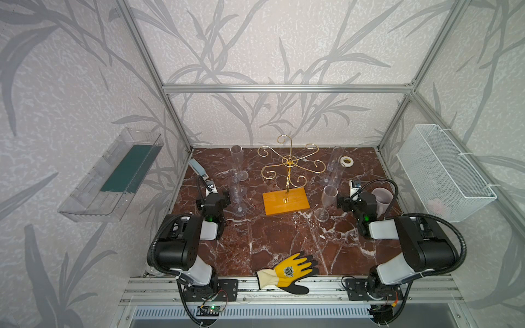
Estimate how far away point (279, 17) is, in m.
0.77
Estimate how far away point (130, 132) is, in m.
0.78
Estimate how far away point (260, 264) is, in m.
0.82
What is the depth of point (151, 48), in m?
0.84
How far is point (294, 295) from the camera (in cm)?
74.3
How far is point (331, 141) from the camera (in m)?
1.26
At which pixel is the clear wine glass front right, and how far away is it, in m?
(335, 170), 0.976 m
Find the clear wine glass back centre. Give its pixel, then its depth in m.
(237, 190), 0.840 m
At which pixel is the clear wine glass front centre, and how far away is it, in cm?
(336, 165), 102.2 cm
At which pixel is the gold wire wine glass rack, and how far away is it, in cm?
(267, 173), 110.8 cm
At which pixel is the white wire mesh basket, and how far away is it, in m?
(449, 187), 0.643 m
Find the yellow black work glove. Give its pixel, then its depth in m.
(285, 276), 0.758 m
